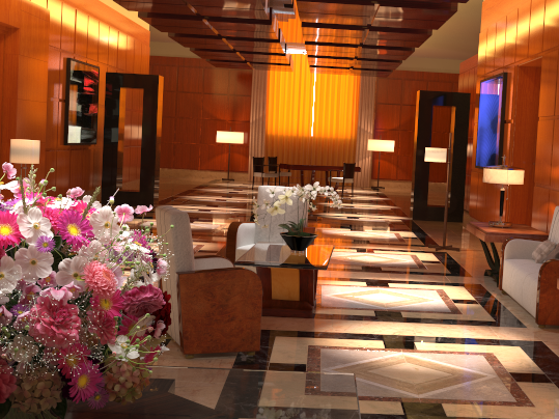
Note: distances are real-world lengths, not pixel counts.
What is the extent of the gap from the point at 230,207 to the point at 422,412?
1349cm

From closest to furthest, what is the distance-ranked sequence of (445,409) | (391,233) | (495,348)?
(445,409) → (495,348) → (391,233)

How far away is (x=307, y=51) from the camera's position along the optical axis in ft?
63.3

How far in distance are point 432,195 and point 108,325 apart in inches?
966

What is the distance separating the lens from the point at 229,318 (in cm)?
616

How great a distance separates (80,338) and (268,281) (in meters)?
5.61

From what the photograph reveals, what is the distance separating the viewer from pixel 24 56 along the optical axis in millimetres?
12988

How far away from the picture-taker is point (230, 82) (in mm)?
29017

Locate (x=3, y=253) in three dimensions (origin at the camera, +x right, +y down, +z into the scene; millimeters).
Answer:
(-574, 92, 1997)

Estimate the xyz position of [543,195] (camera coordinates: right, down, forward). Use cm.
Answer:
(309, -16, 1050)

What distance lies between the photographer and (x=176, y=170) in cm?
2936

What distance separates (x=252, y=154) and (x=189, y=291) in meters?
23.1

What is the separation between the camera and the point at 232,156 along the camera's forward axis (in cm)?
2920

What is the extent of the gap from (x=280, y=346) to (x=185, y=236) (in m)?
1.11

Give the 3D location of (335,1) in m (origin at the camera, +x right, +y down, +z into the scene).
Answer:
(0.74, -2.76, 12.14)

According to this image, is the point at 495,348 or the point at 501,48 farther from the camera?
the point at 501,48

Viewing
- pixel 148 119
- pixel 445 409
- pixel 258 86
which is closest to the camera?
pixel 445 409

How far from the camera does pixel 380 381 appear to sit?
18.8 feet

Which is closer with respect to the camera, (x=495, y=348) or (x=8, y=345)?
(x=8, y=345)

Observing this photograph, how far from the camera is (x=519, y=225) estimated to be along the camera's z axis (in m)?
10.4

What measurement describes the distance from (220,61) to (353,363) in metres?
18.4

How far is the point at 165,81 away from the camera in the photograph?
29123mm

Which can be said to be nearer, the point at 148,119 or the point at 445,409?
the point at 445,409
